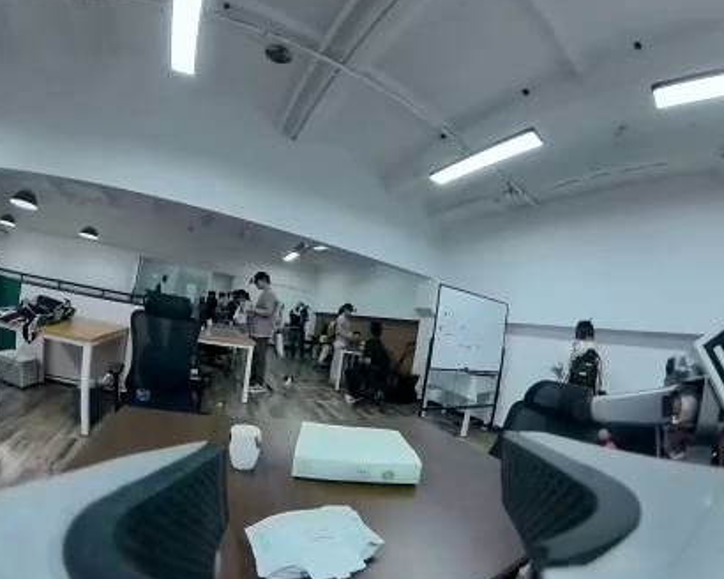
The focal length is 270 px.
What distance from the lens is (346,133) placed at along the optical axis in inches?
128.98

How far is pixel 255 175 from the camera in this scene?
3.085 metres

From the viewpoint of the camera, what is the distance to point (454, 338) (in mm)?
2862

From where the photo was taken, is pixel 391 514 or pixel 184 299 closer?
pixel 391 514

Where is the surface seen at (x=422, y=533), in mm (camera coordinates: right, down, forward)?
(122, 489, 400)

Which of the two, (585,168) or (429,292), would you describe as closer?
(585,168)

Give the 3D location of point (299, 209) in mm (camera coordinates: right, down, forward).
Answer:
(-805, -1045, 3352)

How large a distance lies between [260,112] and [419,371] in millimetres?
4512

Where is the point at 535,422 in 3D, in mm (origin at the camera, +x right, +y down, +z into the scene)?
(849, 636, 1056)

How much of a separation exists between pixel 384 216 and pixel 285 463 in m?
3.810

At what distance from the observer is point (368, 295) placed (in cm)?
548.9

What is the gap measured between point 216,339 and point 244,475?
2.815m

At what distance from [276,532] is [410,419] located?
3.088ft

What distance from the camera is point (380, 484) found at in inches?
22.66

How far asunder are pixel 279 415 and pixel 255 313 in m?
1.462

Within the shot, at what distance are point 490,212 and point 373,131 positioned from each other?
2.139 meters

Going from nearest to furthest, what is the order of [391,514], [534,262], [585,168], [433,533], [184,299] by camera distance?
[433,533] → [391,514] → [184,299] → [585,168] → [534,262]

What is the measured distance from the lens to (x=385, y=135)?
3181 mm

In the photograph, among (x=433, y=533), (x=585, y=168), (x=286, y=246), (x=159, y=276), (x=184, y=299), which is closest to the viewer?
(x=433, y=533)

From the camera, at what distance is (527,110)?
216.7 centimetres

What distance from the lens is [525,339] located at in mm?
3094

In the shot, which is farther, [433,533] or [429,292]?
[429,292]

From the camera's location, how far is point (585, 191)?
2.653 m
